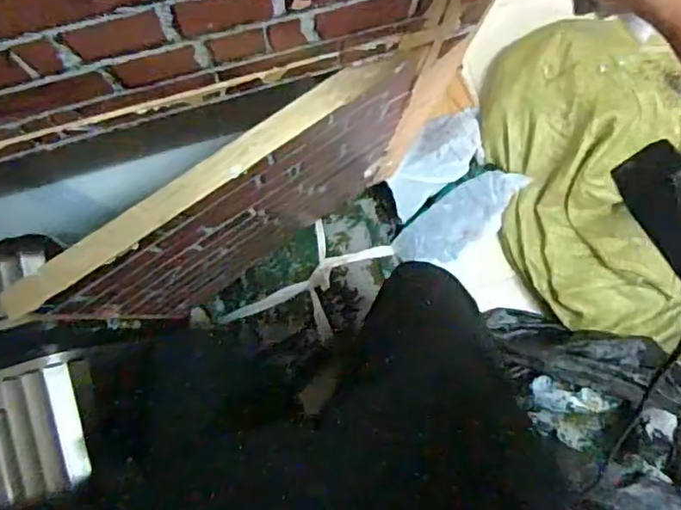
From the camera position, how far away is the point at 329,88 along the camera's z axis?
0.492m

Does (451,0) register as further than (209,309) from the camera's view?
No

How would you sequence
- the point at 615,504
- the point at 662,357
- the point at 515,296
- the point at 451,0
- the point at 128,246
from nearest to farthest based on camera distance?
1. the point at 451,0
2. the point at 128,246
3. the point at 615,504
4. the point at 662,357
5. the point at 515,296

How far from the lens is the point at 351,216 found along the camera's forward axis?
3.633 ft

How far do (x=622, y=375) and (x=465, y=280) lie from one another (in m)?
0.340

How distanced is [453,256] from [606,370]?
0.354 meters

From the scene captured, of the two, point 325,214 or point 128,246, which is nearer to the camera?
point 128,246

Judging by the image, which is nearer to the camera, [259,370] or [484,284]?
[259,370]

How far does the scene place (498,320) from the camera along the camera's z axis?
1.213 metres

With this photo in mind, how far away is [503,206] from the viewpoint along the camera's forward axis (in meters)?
1.190

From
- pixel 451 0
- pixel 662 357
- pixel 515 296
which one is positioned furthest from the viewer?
pixel 515 296

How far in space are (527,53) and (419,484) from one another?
91.3 cm

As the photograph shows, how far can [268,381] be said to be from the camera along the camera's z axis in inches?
40.93

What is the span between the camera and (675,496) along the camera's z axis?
0.934m

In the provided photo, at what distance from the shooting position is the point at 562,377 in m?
1.063

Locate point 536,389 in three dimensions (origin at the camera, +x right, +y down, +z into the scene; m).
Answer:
(0.365, 0.249, 1.077)

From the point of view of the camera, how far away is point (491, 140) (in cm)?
120.9

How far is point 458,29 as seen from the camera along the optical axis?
1.599 feet

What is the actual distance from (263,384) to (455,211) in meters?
0.496

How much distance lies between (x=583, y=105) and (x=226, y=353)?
84.6 cm

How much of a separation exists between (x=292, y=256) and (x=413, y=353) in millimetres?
368

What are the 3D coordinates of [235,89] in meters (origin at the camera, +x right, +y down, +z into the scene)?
(-0.085, -0.134, 0.469)

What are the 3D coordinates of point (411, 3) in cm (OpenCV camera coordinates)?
(5.1, -18.2, 41.6)
